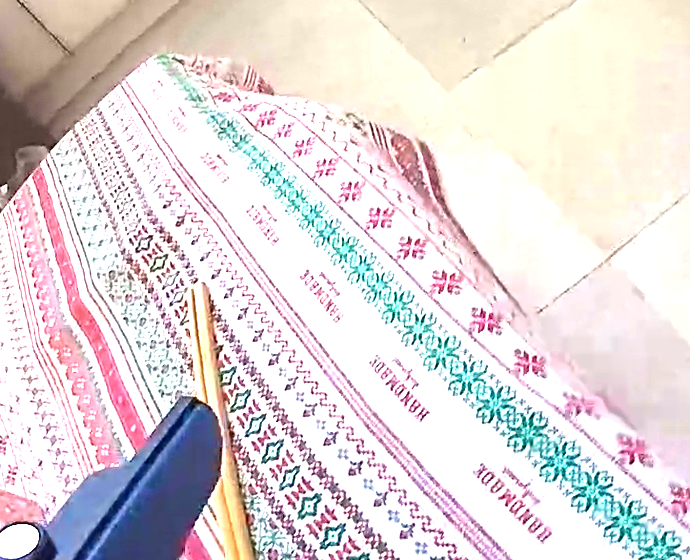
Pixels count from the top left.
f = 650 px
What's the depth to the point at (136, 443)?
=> 35.7 cm.
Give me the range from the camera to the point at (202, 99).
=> 48.3 cm.
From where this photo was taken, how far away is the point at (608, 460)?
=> 22.4 cm.
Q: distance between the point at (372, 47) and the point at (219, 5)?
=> 44.9 cm.
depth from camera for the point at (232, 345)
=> 35.1 cm.
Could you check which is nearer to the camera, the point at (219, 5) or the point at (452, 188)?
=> The point at (452, 188).
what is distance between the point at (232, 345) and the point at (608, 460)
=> 20.6 cm.
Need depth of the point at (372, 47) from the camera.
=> 84.0 cm.
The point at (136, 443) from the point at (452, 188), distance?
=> 43.1 cm.
